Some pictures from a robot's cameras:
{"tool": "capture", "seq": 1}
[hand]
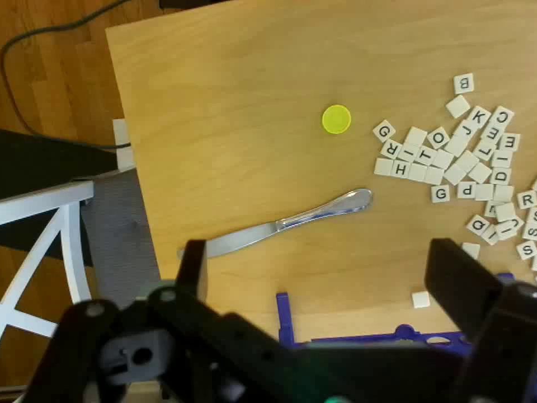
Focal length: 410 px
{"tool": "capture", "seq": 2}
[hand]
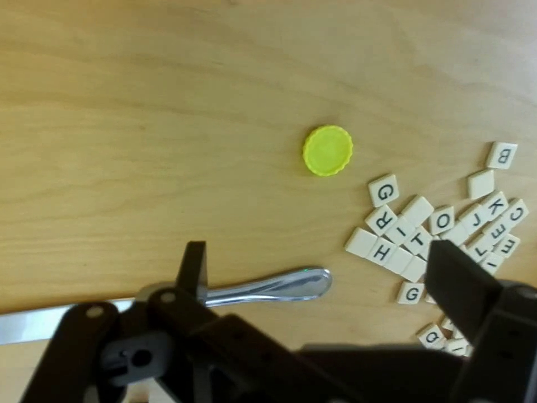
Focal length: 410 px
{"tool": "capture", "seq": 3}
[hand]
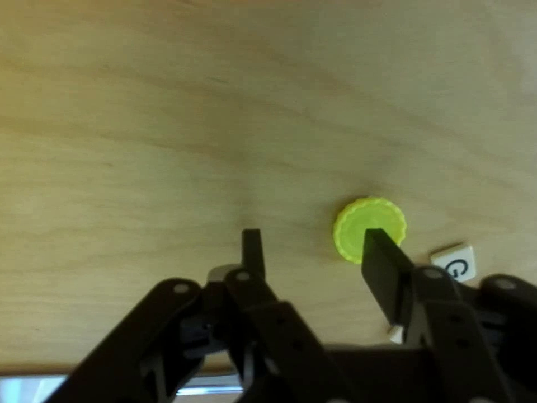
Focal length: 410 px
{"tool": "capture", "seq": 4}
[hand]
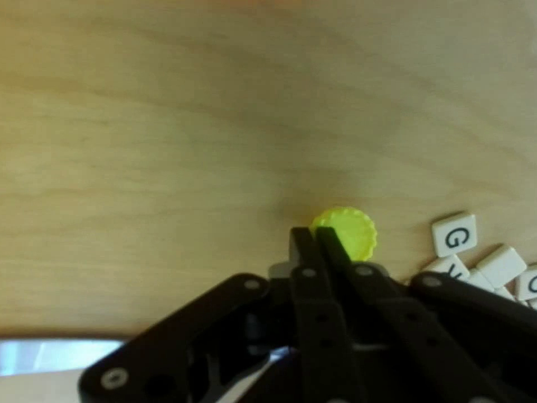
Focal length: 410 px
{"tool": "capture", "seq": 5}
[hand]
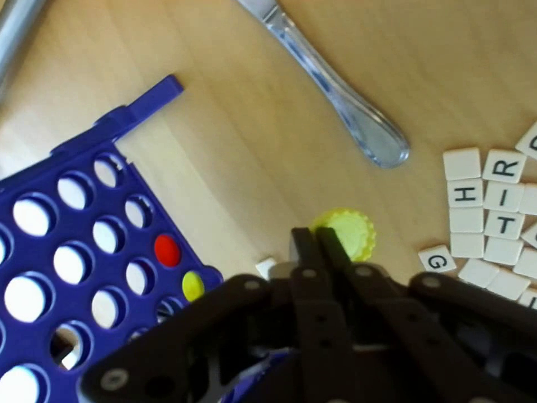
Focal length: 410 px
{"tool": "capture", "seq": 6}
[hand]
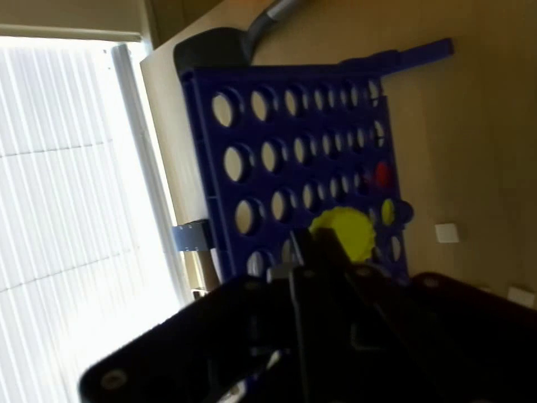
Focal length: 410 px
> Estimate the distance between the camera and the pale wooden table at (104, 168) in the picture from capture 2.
The pale wooden table at (104, 168) in the picture from capture 2 sits about 8.6 inches away.
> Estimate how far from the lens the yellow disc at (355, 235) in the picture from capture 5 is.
It's 6.5 inches away.
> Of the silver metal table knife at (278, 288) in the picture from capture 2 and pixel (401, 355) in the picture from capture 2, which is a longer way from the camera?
The silver metal table knife at (278, 288) in the picture from capture 2, it's more distant.
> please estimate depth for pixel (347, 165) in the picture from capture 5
Looks like 11.1 inches.
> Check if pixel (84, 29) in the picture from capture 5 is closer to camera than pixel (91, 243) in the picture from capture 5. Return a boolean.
False
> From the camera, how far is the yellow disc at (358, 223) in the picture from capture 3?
Approximately 6.9 inches.
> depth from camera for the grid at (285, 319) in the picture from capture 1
20.2 inches, roughly.
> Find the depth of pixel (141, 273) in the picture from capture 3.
Estimated at 6.9 inches.
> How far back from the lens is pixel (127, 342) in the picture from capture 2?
Looks like 4.2 inches.
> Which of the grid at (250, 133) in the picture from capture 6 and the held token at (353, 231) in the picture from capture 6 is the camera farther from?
It's the grid.
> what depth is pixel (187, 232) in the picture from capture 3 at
It's 6.8 inches away.
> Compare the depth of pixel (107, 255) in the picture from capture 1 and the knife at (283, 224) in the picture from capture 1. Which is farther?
It's pixel (107, 255) in the picture from capture 1.
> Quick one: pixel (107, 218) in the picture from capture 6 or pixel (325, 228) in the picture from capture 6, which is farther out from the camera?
Pixel (107, 218) in the picture from capture 6 is deeper.
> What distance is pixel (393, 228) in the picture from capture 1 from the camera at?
The camera is 19.6 inches from pixel (393, 228) in the picture from capture 1.
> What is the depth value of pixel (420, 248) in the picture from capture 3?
Somewhere near 7.6 inches.
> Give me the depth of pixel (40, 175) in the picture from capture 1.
Pixel (40, 175) in the picture from capture 1 sits about 54.5 inches away.
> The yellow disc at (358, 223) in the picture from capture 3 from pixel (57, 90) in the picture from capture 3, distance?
Around 5.0 inches.
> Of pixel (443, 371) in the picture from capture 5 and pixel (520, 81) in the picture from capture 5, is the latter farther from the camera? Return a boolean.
True
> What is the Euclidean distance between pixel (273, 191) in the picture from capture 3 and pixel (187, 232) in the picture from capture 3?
That's roughly 1.6 inches.
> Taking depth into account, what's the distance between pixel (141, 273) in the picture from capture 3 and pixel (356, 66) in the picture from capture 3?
Roughly 4.8 inches in a straight line.
